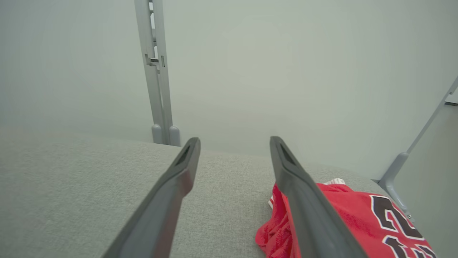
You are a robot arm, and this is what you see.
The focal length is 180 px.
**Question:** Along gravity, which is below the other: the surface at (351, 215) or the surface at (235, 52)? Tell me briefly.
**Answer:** It's the surface at (351, 215).

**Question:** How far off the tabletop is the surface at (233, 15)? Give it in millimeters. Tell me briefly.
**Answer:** Its height is 290 mm.

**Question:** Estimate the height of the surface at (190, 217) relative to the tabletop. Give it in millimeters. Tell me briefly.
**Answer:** Its height is 0 mm.

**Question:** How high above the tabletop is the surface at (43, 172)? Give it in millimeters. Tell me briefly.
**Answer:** It's 0 mm up.

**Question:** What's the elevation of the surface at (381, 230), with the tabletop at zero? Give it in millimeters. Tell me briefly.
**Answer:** It's 50 mm up.

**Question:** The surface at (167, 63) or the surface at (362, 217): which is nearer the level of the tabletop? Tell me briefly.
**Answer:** It's the surface at (362, 217).

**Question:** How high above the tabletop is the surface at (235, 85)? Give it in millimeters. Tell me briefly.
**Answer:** It's 90 mm up.

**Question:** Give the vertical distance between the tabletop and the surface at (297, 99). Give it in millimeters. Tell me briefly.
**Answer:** Its height is 66 mm.

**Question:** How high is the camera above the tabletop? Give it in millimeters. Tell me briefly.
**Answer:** It's 221 mm up.

